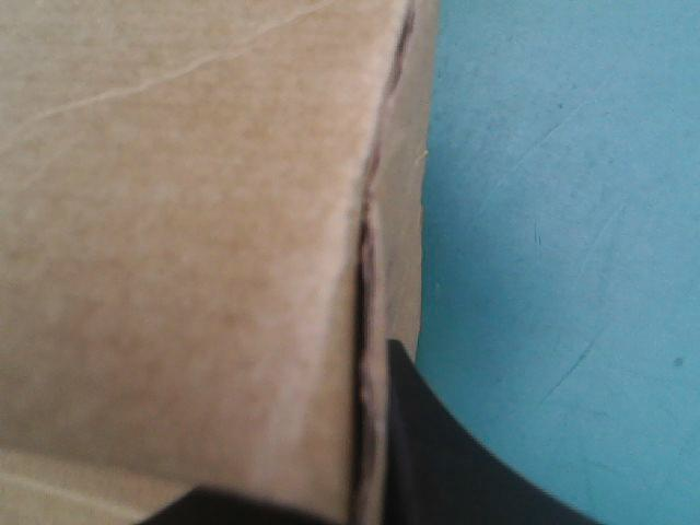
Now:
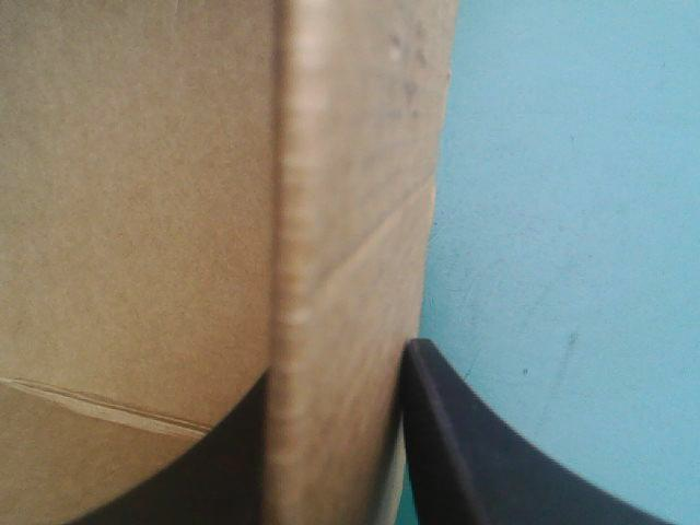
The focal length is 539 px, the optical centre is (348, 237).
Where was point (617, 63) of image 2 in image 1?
out of view
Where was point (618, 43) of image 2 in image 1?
out of view
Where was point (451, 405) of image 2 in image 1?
on the gripper
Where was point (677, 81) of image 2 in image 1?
out of view
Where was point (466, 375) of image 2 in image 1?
[598, 361]
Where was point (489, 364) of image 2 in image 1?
[640, 348]
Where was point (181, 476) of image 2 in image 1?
on the gripper
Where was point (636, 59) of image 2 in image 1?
out of view
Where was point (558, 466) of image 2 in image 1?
on the gripper
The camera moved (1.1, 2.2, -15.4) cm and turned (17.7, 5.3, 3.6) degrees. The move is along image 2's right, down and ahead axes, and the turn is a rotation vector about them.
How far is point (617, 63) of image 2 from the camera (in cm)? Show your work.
In image 1: out of view, so can't triangulate
Depth ≈ 41.2 cm
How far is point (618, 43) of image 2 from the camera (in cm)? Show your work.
In image 1: out of view, so can't triangulate
Depth ≈ 41.6 cm
